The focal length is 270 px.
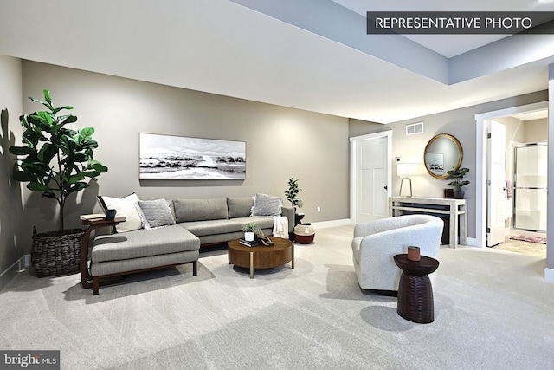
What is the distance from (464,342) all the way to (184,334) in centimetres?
195

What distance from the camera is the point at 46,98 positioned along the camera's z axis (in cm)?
305

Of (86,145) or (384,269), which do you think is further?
(86,145)

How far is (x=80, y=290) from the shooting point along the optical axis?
2699mm

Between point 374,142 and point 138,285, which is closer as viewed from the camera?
point 138,285

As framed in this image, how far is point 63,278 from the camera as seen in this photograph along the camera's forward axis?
9.92 feet

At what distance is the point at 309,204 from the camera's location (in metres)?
6.08

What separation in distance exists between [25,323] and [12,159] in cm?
209

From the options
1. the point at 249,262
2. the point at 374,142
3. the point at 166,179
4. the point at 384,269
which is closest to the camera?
the point at 384,269

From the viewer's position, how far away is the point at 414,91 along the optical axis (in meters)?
3.92

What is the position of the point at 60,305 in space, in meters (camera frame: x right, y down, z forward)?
(-1.92, 1.07, 2.38)

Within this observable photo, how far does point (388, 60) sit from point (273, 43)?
1.34m

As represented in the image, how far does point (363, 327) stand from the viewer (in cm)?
203

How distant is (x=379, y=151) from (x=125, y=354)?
19.2 ft

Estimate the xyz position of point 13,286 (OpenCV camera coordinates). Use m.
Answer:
(-2.72, 1.04, 2.78)

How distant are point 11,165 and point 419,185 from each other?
6.37 metres

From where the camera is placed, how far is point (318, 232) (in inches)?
222

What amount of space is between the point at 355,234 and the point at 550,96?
2.67 metres

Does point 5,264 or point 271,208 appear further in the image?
point 271,208

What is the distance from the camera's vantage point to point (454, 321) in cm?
211

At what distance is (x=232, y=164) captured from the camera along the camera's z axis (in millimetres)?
5047

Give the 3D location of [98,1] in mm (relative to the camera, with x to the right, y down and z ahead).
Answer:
(-1298, -1333, 1955)

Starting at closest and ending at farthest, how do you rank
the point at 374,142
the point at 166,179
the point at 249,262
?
the point at 249,262
the point at 166,179
the point at 374,142
